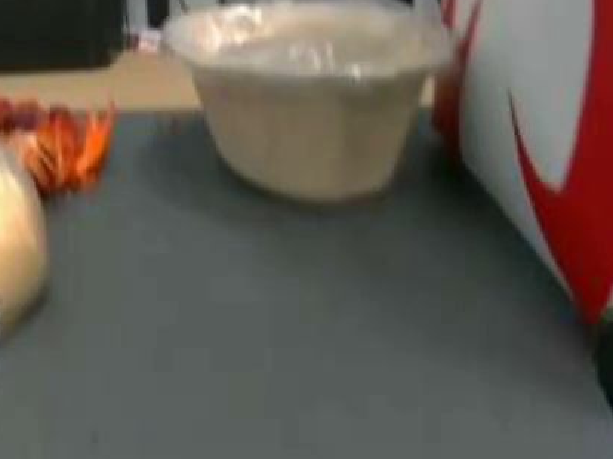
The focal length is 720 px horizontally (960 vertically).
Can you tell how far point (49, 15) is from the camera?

The camera is 72.8 centimeters from point (49, 15).

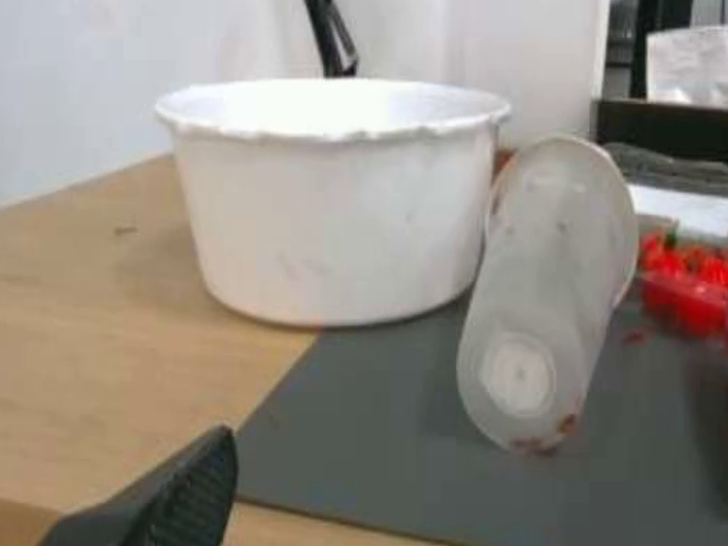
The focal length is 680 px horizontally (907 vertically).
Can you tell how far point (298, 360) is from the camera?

The camera is 37.3 centimeters from point (298, 360).

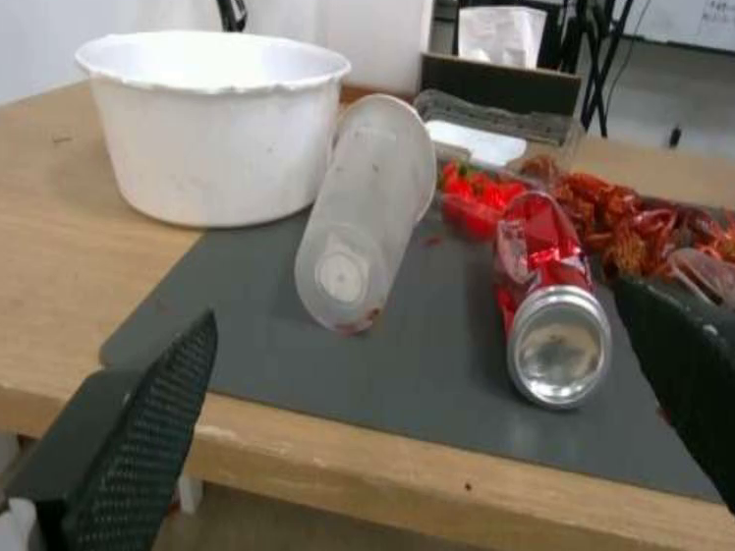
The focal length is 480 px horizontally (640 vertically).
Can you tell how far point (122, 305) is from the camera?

The camera is 30.1 centimeters from point (122, 305).

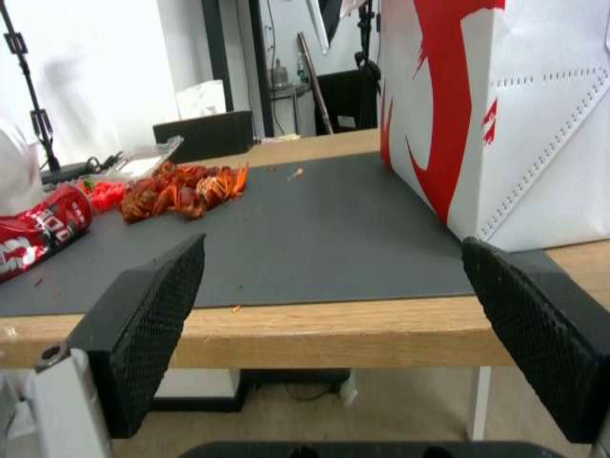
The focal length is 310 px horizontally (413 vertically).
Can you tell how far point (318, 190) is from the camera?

The camera is 43.0 centimeters from point (318, 190).

